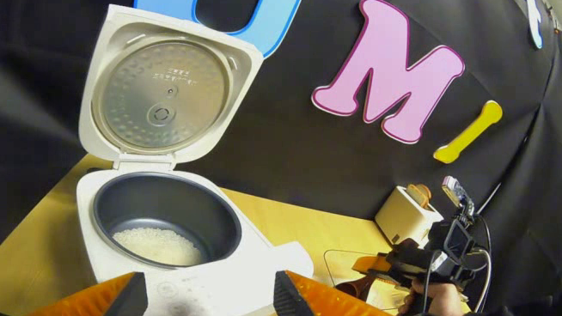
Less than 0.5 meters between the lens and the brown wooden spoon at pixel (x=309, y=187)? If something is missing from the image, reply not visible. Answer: not visible
